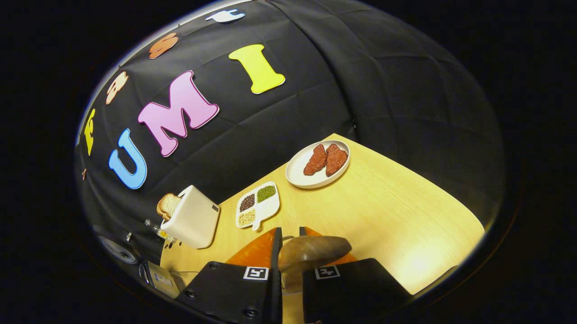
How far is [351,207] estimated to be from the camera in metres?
0.273

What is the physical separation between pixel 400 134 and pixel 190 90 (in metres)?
1.027

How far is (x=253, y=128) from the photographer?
59.7cm

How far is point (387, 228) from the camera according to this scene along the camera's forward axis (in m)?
0.191

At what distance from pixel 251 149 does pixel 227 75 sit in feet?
1.340

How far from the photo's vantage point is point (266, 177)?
0.551 metres

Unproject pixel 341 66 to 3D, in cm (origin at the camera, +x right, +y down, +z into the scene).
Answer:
(26.9, -58.1, 53.8)

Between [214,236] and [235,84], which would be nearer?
[214,236]

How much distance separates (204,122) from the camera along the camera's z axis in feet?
1.671

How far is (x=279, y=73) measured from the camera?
1.761ft

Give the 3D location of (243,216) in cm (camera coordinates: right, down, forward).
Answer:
(-14.0, 17.4, 39.9)

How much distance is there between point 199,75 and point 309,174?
66.2 centimetres

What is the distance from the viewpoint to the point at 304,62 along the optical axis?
0.544m

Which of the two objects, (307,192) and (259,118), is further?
(259,118)

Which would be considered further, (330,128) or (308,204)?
(330,128)

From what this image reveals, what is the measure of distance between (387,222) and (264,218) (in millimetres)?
291

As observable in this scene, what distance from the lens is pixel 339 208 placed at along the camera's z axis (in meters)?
0.288
